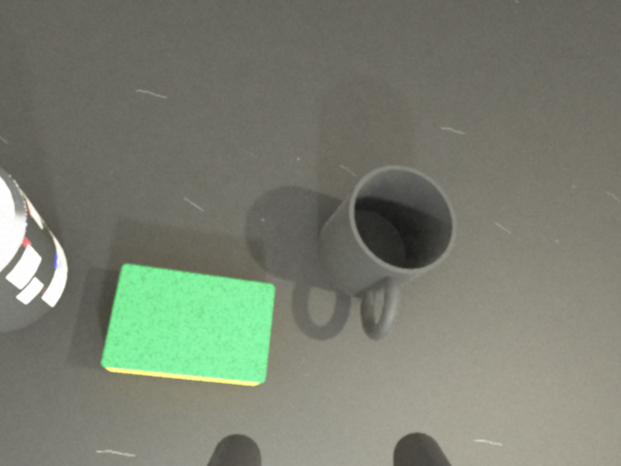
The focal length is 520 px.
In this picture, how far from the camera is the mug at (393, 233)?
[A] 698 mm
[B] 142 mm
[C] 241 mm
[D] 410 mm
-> [D] 410 mm
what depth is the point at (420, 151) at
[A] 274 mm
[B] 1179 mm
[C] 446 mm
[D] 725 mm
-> [C] 446 mm
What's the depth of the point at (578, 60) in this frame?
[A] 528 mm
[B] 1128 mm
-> [A] 528 mm
